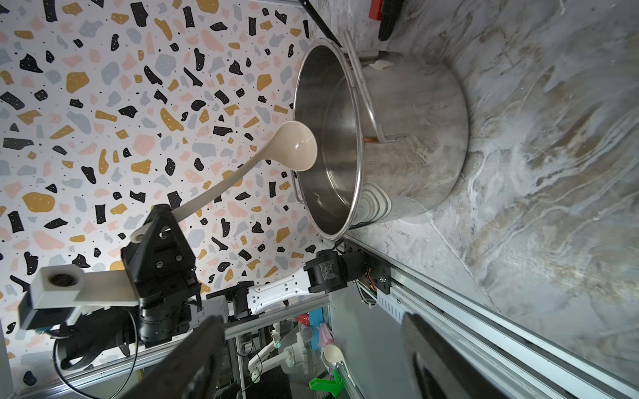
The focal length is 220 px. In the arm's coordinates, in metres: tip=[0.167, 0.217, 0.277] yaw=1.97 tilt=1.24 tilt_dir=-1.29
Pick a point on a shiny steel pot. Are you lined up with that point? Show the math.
Shiny steel pot: at (408, 145)
Where the gripper would land if it went straight down: (635, 228)
Gap right in the image ≈ -0.144 m
Gap up in the image ≈ 0.045 m
Image right, in the arm's axes = (cos(yaw), sin(yaw)) = (cos(1.97), sin(1.97)) = (-0.389, 0.921)
Image up, in the arm's axes = (-sin(yaw), cos(yaw)) = (-0.921, -0.389)
Move = gap right · image right + gap up · image up = -0.144 · (-0.389, 0.921) + 0.045 · (-0.921, -0.389) = (0.015, -0.150) m
New position = tip + move = (0.167, 0.217) + (0.015, -0.150) = (0.182, 0.067) m
Distance to move = √(0.015² + (-0.150)²) = 0.151 m
Lined up (within 0.02 m)? 0.151 ≥ 0.02, so no
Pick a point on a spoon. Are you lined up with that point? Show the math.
Spoon: at (299, 146)
Where the gripper would land if it went straight down: (635, 228)
Gap right in the image ≈ -0.275 m
Gap up in the image ≈ 0.029 m
Image right, in the arm's axes = (cos(yaw), sin(yaw)) = (cos(1.97), sin(1.97)) = (-0.389, 0.921)
Image up, in the arm's axes = (-sin(yaw), cos(yaw)) = (-0.921, -0.389)
Move = gap right · image right + gap up · image up = -0.275 · (-0.389, 0.921) + 0.029 · (-0.921, -0.389) = (0.080, -0.265) m
New position = tip + move = (0.167, 0.217) + (0.080, -0.265) = (0.247, -0.048) m
Distance to move = √(0.080² + (-0.265)²) = 0.277 m
Lined up (within 0.02 m)? 0.277 ≥ 0.02, so no
